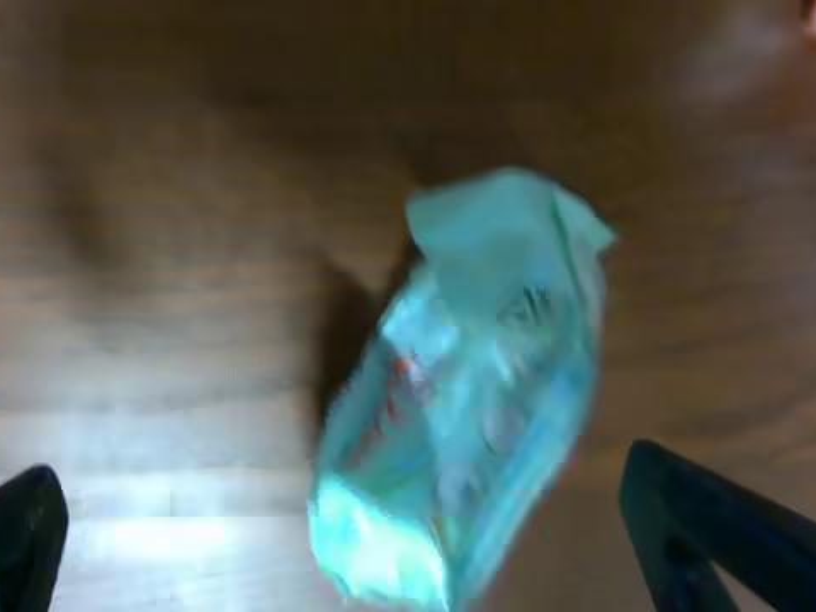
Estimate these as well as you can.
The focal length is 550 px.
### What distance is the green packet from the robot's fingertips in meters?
0.050

